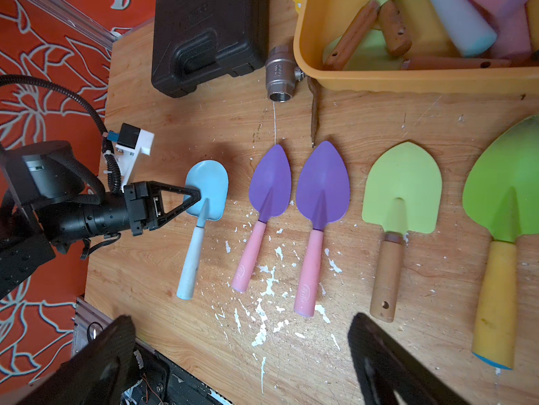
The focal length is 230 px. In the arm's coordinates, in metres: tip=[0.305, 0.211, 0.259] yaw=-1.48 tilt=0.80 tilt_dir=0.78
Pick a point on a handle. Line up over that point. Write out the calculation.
Handle: pixel (495, 325)
Going straight down, the gripper lands at: (345, 260)
Offset right in the image ≈ 0.125 m
Offset up in the image ≈ -0.040 m
Image right, in the arm's axes = (cos(yaw), sin(yaw)) = (cos(-1.48), sin(-1.48)) = (0.091, -0.996)
Image up, in the arm's axes = (-sin(yaw), cos(yaw)) = (0.996, 0.091)
Move = offset right * image right + offset up * image up = 0.125 * (0.091, -0.996) + (-0.040) * (0.996, 0.091) = (-0.028, -0.128) m
Goal = tip + move = (0.305, 0.211) + (-0.028, -0.128) = (0.277, 0.083) m
Length of the move = sqrt((-0.028)^2 + (-0.128)^2) = 0.131 m
Lined up before the move (within 0.02 m)? 0.131 >= 0.02, so no
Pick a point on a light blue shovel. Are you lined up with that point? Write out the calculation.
Light blue shovel: pixel (207, 178)
Going straight down, the gripper lands at: (345, 260)
Offset right in the image ≈ -0.195 m
Offset up in the image ≈ 0.113 m
Image right, in the arm's axes = (cos(yaw), sin(yaw)) = (cos(-1.48), sin(-1.48)) = (0.091, -0.996)
Image up, in the arm's axes = (-sin(yaw), cos(yaw)) = (0.996, 0.091)
Move = offset right * image right + offset up * image up = -0.195 * (0.091, -0.996) + 0.113 * (0.996, 0.091) = (0.095, 0.205) m
Goal = tip + move = (0.305, 0.211) + (0.095, 0.205) = (0.400, 0.416) m
Length of the move = sqrt(0.095^2 + 0.205^2) = 0.226 m
Lined up (within 0.02 m)? 0.226 >= 0.02, so no
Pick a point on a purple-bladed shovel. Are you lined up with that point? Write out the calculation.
Purple-bladed shovel: pixel (324, 184)
Going straight down, the gripper lands at: (345, 260)
Offset right in the image ≈ -0.022 m
Offset up in the image ≈ 0.094 m
Image right, in the arm's axes = (cos(yaw), sin(yaw)) = (cos(-1.48), sin(-1.48)) = (0.091, -0.996)
Image up, in the arm's axes = (-sin(yaw), cos(yaw)) = (0.996, 0.091)
Move = offset right * image right + offset up * image up = -0.022 * (0.091, -0.996) + 0.094 * (0.996, 0.091) = (0.092, 0.030) m
Goal = tip + move = (0.305, 0.211) + (0.092, 0.030) = (0.397, 0.241) m
Length of the move = sqrt(0.092^2 + 0.030^2) = 0.097 m
Lined up (within 0.02 m)? 0.097 >= 0.02, so no
